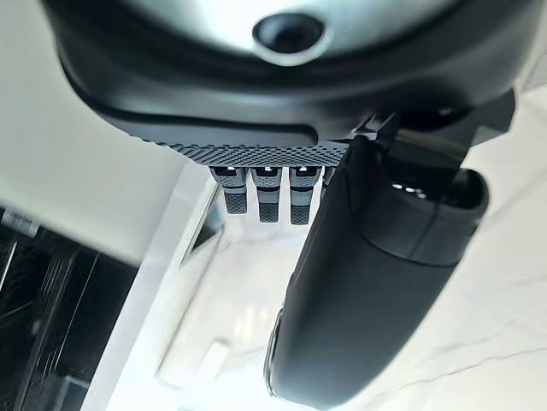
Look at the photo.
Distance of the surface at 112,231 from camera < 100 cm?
Yes
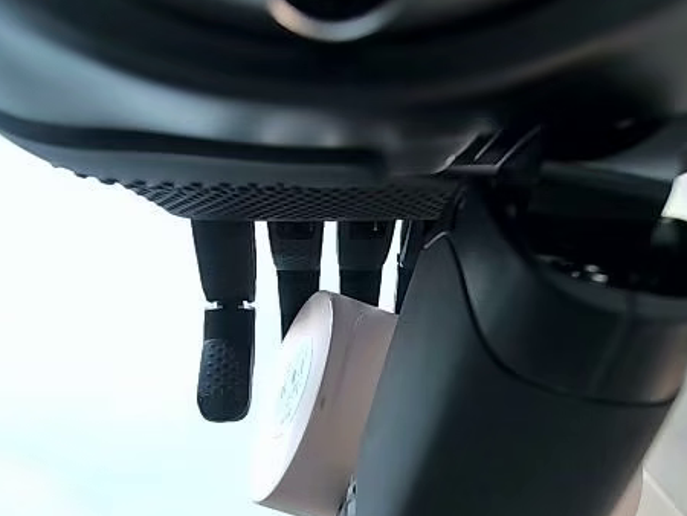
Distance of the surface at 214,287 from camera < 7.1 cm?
No
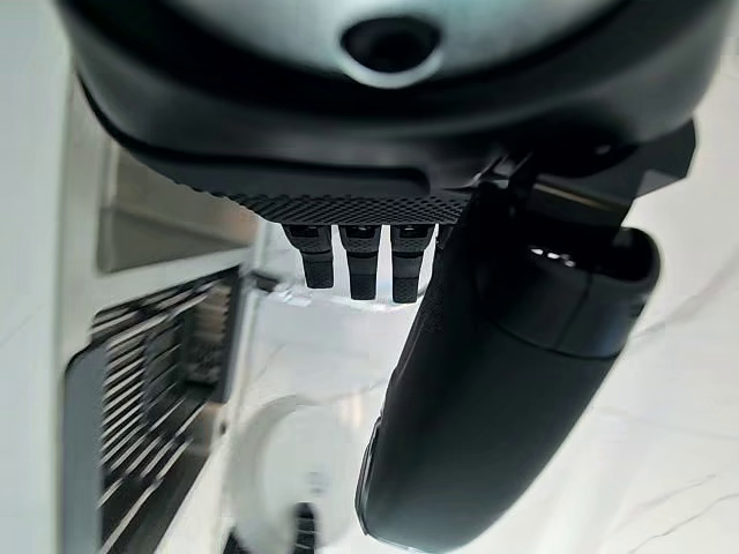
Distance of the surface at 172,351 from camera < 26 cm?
No
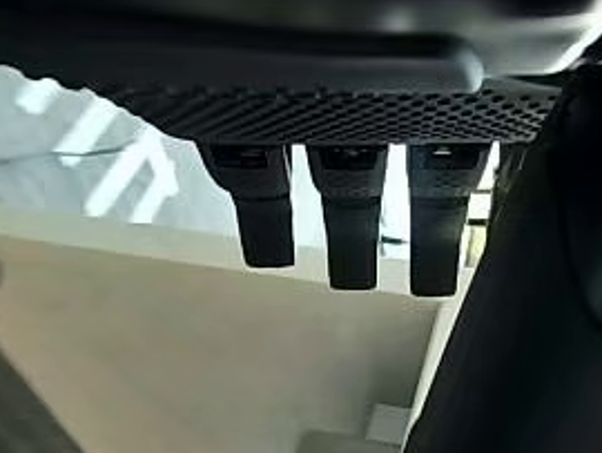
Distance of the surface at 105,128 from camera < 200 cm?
Yes
